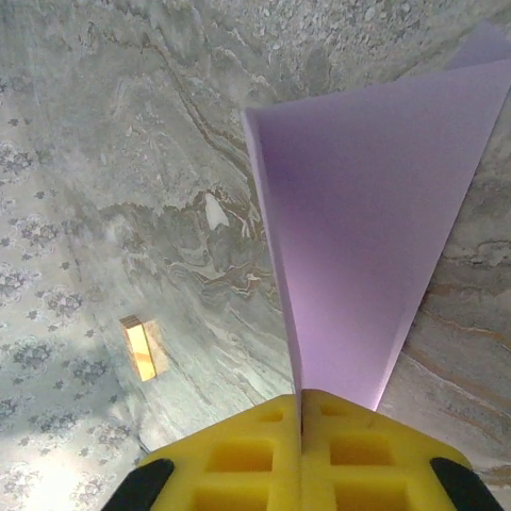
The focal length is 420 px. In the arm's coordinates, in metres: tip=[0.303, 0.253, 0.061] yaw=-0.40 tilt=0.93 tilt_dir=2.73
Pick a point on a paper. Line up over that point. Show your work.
Paper: pixel (363, 172)
Going straight down, the gripper lands at: (427, 340)
Gap right in the picture ≈ -0.018 m
Gap up in the picture ≈ 0.047 m
Picture right, in the arm's axes = (cos(yaw), sin(yaw)) = (cos(-0.40), sin(-0.40)) = (0.921, -0.389)
Picture up, in the arm's axes = (-sin(yaw), cos(yaw)) = (0.389, 0.921)
Move = gap right × picture right + gap up × picture up = -0.018 × (0.921, -0.389) + 0.047 × (0.389, 0.921) = (0.002, 0.050) m
New position = tip + move = (0.303, 0.253) + (0.002, 0.050) = (0.305, 0.303) m
Length of the move = √(0.002² + 0.050²) = 0.050 m
Lined up before moving (within 0.02 m)? 0.050 ≥ 0.02, so no
